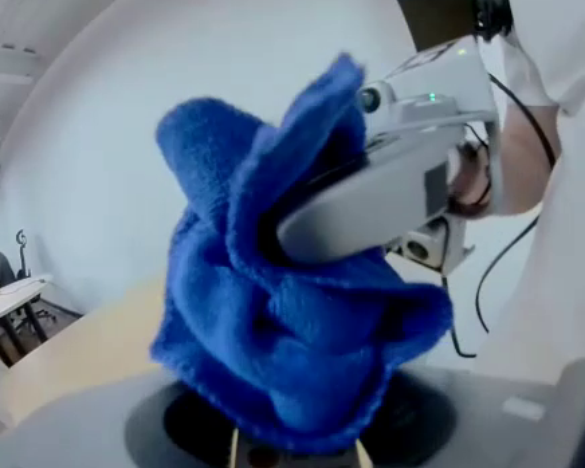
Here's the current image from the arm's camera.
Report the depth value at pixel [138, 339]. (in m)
approximately 0.416 m

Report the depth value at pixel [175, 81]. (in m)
approximately 0.807 m

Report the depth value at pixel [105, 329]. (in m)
approximately 0.441 m

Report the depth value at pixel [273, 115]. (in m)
approximately 0.812 m

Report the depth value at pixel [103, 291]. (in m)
approximately 1.305 m

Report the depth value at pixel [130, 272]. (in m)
approximately 1.171 m

